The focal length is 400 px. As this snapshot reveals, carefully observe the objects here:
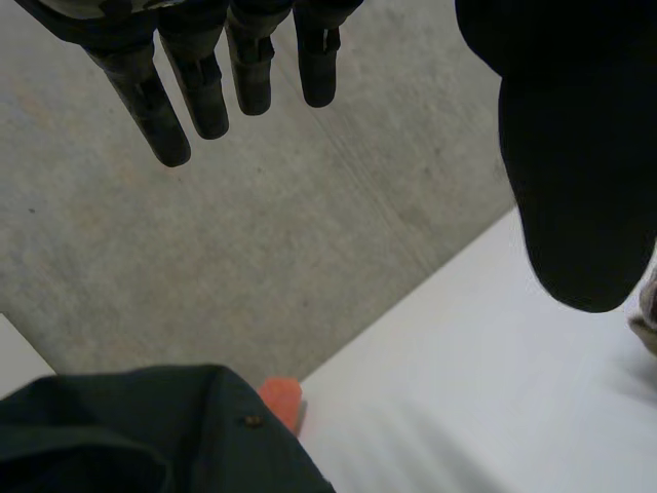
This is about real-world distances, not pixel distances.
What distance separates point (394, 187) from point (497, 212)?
0.657 feet

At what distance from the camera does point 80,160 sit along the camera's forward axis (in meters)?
0.604

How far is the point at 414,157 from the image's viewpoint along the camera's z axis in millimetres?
699

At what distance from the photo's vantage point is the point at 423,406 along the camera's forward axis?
0.400 metres

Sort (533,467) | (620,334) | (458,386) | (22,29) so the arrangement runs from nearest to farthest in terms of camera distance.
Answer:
(533,467)
(620,334)
(458,386)
(22,29)

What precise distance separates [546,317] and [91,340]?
0.627 meters

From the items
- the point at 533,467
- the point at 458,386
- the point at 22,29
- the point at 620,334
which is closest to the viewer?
the point at 533,467

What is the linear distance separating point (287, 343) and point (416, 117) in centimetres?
44.4

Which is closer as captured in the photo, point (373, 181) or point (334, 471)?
point (334, 471)

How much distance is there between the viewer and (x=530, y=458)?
0.904ft

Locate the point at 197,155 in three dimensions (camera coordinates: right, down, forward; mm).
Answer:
(-208, -149, 634)

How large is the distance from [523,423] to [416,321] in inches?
11.11

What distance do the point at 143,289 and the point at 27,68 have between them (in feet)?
1.192

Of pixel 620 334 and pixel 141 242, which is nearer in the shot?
pixel 620 334

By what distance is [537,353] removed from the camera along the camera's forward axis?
35.8 centimetres

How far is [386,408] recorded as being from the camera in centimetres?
44.0

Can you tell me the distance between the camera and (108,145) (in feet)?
2.000

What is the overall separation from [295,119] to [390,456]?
51.0 centimetres

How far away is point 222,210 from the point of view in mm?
645

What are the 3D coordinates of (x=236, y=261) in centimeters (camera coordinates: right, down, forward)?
(-15.0, 1.9, 65.2)

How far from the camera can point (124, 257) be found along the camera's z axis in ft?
2.039

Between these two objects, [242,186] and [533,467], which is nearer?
[533,467]

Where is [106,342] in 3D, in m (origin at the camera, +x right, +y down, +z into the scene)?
(-0.347, 0.144, 0.622)
